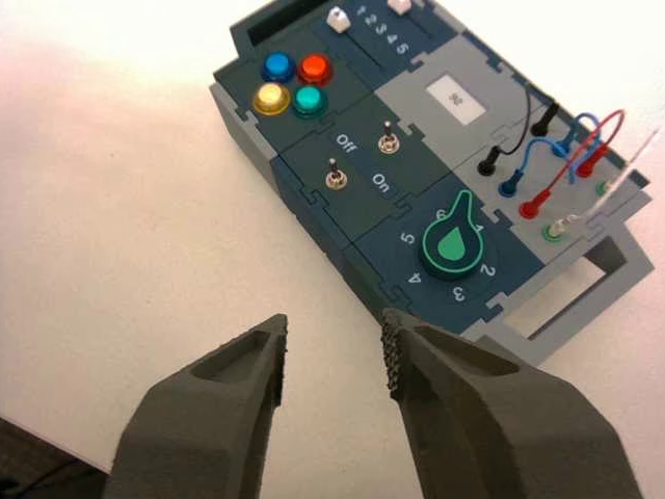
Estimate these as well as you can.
In the comparison between the green knob at x=453, y=243 and the spot at x=211, y=327, the closer to the camera is the green knob at x=453, y=243.
From where the picture was taken, the spot at x=587, y=169 is about 344 mm away.
The depth of the spot at x=89, y=111 is 499 mm.
Along the camera's viewing axis, the spot at x=485, y=395 is 81 mm out.
The spot at x=180, y=336 and the green knob at x=453, y=243 are 261 mm apart.
The vector from the spot at x=89, y=111 to the spot at x=587, y=169 has a length of 512 mm.
The spot at x=211, y=327 and the spot at x=485, y=395 sit about 361 mm from each other.
